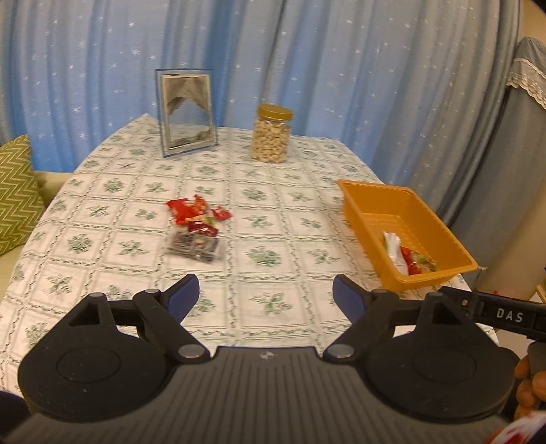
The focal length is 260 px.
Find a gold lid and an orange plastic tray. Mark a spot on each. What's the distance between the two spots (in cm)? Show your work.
Gold lid: pixel (268, 111), depth ≈ 60.1 cm
Orange plastic tray: pixel (374, 208), depth ≈ 53.8 cm
Gap across the image ≈ 34.0 cm
Depth gap = 60.1 - 53.8 = 6.3 cm
Total distance = √(gap across the image² + depth gap²) = √(34.0² + 6.3²) = 34.6 cm
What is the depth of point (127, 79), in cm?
73.1
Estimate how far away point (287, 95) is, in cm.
90.6
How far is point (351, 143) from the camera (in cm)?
107.2
